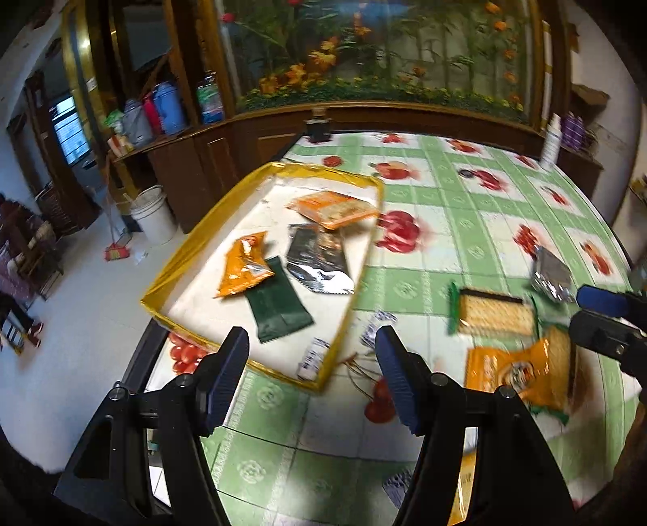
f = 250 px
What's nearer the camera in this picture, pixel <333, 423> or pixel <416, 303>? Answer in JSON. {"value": "pixel <333, 423>"}
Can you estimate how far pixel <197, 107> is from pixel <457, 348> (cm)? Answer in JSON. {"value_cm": 162}
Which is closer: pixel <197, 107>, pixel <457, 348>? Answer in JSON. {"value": "pixel <457, 348>"}
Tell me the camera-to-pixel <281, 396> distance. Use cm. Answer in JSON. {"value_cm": 18}
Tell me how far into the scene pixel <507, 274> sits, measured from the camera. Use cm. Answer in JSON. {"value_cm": 23}
